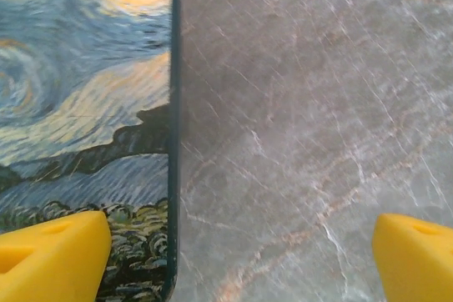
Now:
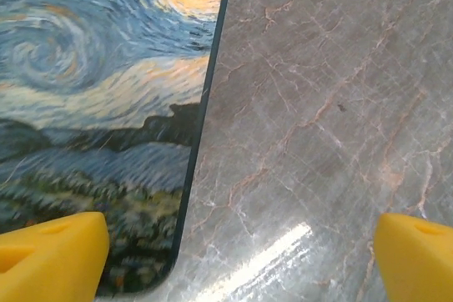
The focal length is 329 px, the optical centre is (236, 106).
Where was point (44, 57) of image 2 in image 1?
moved
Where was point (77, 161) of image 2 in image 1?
moved
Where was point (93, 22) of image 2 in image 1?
moved
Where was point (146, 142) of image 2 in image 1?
moved
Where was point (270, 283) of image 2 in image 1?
out of view
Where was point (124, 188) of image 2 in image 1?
moved
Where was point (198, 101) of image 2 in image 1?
moved
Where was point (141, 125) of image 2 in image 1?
moved
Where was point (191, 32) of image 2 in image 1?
moved
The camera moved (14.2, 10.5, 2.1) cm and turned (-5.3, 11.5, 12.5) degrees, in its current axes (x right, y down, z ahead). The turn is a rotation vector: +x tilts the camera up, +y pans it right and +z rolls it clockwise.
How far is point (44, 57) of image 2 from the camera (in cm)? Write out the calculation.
Match in image 1: it moved, so can't triangulate
Estimated depth ≈ 10.0 cm
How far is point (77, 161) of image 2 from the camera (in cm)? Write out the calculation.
Match in image 1: it moved, so can't triangulate
Estimated depth ≈ 9.9 cm
